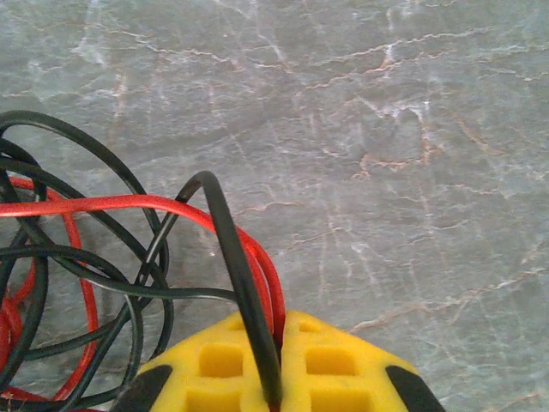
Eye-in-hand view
how far away is pixel x=503, y=312 from the camera in this shot
(A) 14.9 centimetres
(B) 9.0 centimetres
A
How far from the camera would you say pixel x=361, y=54 is?
(A) 15.8 centimetres
(B) 23.4 centimetres
A
At what distance from the camera does pixel x=401, y=118 appear?
(A) 9.1 centimetres
(B) 15.6 centimetres
B
How far would I have to move to get from pixel x=403, y=352 to pixel x=361, y=54 in a straight line?
(A) 6.4 centimetres
(B) 13.5 centimetres
B
How far does the camera sit from pixel x=314, y=297?
(A) 24.5 centimetres
(B) 13.8 centimetres
(C) 7.7 centimetres
(D) 43.5 centimetres
B
Could you estimate how far pixel x=324, y=173 is from the camera?
(A) 42.6 centimetres
(B) 25.0 centimetres
(C) 8.6 centimetres
(D) 14.6 centimetres
D
What's the depth to pixel x=403, y=352?
(A) 31.6 centimetres
(B) 14.0 centimetres
(C) 21.0 centimetres
(D) 47.4 centimetres
B
